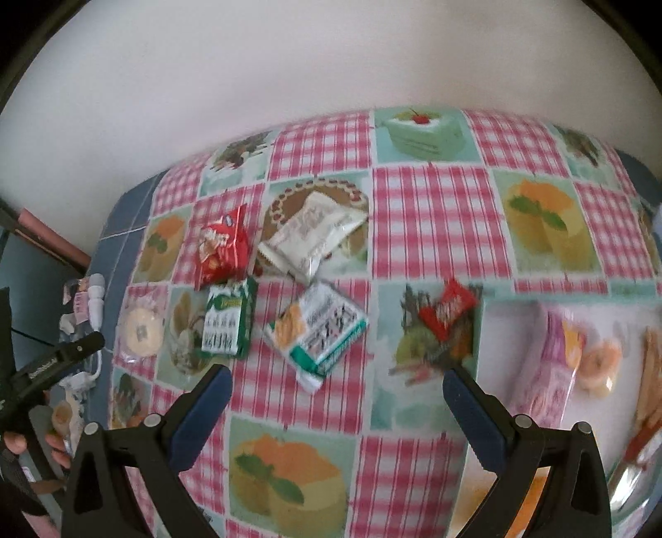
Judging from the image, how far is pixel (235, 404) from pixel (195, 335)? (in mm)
Approx. 88 mm.
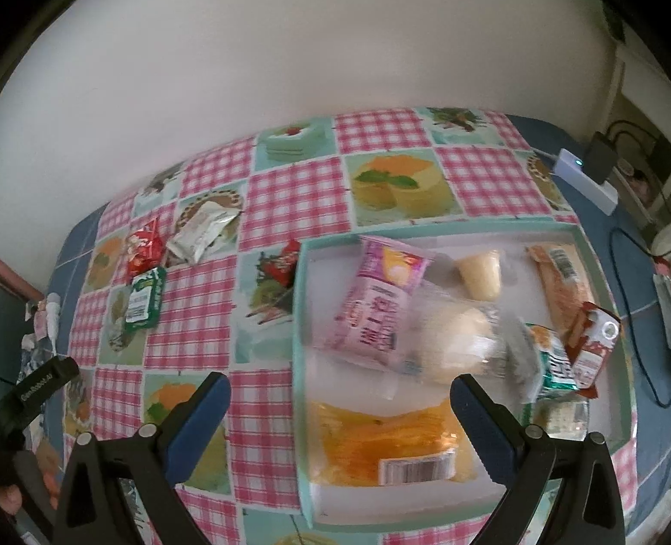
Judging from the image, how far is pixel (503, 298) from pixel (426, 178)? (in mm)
Approx. 160 mm.
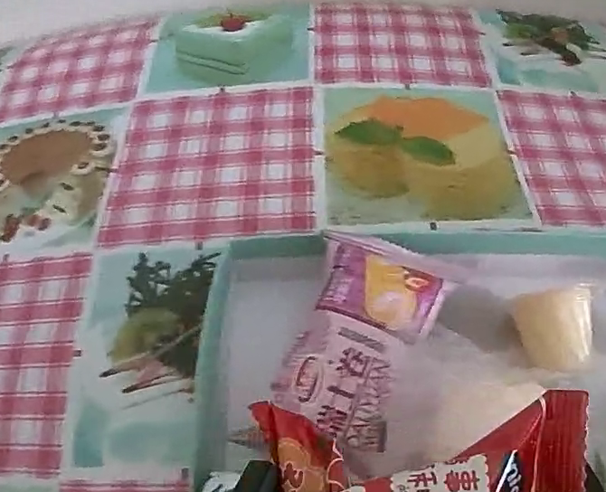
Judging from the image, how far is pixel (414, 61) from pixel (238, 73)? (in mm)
Approx. 121 mm.
